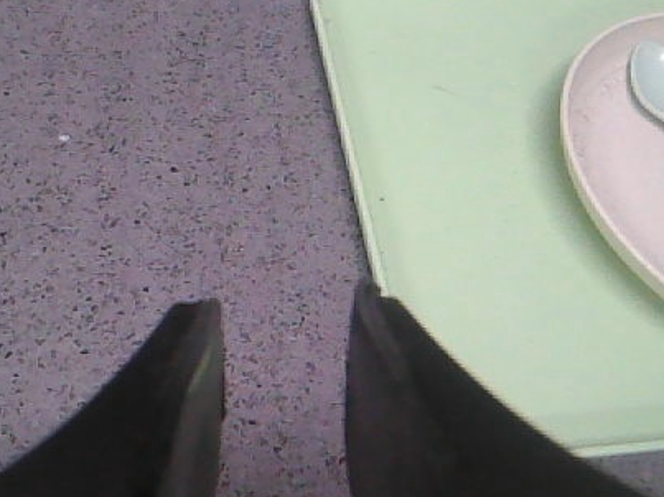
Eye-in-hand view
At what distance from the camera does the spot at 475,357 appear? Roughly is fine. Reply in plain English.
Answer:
Depth: 32 cm.
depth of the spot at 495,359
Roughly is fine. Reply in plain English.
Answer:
Close to 32 cm.
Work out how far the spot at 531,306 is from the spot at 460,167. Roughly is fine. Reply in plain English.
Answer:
Straight line: 7 cm.
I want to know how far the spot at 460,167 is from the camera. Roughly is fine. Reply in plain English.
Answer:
It's about 37 cm away.
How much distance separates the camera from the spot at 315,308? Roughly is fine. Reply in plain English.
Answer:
Estimated at 32 cm.
